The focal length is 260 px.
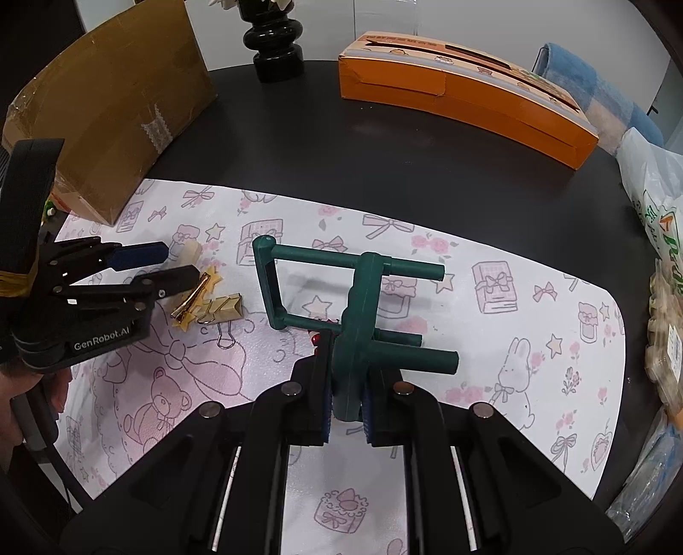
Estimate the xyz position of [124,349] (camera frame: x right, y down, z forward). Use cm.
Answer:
(-19.4, 7.1, 16.6)

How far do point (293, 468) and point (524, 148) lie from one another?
39.1 centimetres

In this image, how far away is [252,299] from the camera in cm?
18.1

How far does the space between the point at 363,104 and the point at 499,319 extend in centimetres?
27.9

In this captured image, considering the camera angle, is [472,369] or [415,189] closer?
[472,369]

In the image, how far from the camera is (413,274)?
4.90 inches

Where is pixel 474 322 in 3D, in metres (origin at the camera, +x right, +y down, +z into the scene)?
(0.092, 0.036, 0.165)

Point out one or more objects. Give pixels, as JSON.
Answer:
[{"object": "brown cardboard box", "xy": [115, 107]}]

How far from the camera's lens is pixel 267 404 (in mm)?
69

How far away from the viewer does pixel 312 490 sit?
0.124m

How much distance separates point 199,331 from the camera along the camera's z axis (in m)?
0.172

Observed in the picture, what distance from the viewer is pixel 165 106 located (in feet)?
0.777

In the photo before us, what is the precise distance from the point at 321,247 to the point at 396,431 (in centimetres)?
14.8

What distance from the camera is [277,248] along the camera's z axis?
132mm

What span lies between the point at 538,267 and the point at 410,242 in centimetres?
11.8

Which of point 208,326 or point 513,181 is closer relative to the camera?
point 208,326

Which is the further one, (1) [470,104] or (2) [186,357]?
(1) [470,104]

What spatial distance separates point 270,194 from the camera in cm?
22.1
